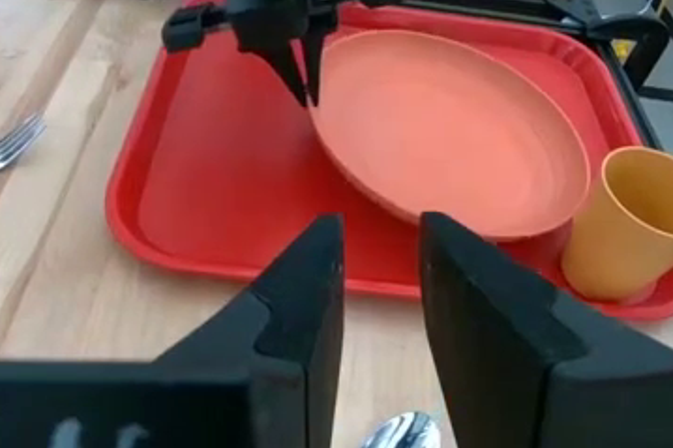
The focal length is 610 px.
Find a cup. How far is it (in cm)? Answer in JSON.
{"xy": [640, 224], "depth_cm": 36.8}
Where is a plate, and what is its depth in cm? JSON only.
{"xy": [456, 130], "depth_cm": 55.0}
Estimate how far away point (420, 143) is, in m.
0.534
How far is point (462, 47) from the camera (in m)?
0.587
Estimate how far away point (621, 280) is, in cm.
41.0
